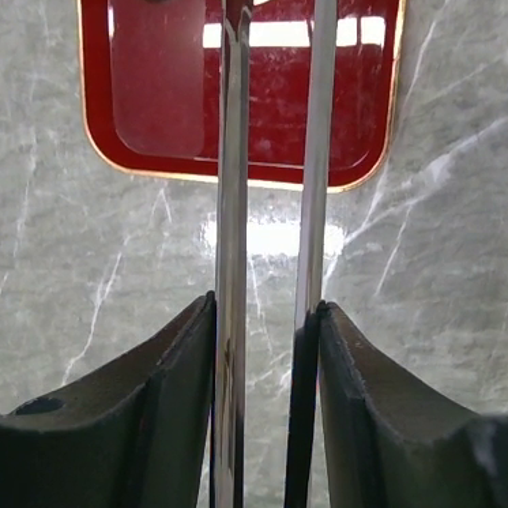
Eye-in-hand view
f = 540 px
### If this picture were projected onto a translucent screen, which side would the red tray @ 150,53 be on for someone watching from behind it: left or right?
right

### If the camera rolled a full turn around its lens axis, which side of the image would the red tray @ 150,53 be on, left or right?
left

